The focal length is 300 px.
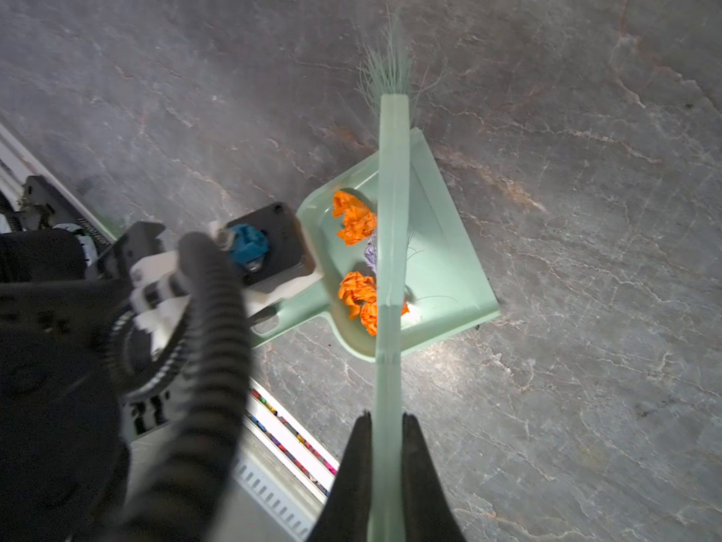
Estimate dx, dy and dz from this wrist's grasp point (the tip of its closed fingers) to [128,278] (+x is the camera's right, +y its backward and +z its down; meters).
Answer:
(-0.136, -0.086, -0.044)

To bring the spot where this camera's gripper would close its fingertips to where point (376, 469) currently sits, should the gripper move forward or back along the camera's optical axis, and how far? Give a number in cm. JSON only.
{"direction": "back", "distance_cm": 1.9}

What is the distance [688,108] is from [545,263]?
11.8cm

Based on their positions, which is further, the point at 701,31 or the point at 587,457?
the point at 587,457

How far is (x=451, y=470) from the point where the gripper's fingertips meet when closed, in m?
0.240

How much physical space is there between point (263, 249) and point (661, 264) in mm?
250

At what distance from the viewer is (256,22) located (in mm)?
251

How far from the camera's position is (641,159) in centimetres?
18.0

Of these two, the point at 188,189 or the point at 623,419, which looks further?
the point at 188,189

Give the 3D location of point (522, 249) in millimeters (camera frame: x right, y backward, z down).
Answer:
(121, -217, -15)

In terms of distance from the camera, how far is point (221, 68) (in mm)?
272

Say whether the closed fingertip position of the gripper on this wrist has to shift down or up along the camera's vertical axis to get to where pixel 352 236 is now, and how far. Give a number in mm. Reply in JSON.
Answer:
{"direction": "up", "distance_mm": 75}

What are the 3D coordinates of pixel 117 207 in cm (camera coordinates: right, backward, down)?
(-26.9, -35.8, -6.6)

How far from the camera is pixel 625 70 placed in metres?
0.173

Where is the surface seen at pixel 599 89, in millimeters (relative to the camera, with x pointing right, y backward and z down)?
(153, -180, -109)

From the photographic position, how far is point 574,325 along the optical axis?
0.217 meters

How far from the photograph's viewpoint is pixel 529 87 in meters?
0.193

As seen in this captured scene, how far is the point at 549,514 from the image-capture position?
25.9 centimetres

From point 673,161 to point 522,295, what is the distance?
0.395 ft

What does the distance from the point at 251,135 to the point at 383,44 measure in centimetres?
13.5

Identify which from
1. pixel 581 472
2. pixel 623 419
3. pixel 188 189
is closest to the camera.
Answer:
pixel 623 419

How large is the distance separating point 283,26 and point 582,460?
1.337 ft

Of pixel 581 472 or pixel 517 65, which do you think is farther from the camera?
pixel 581 472

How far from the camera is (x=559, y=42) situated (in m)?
0.182

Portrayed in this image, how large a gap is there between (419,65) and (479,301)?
172 millimetres

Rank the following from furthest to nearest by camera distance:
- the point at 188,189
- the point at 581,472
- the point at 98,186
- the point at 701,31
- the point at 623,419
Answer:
the point at 98,186
the point at 188,189
the point at 581,472
the point at 623,419
the point at 701,31

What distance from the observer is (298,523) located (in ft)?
1.221
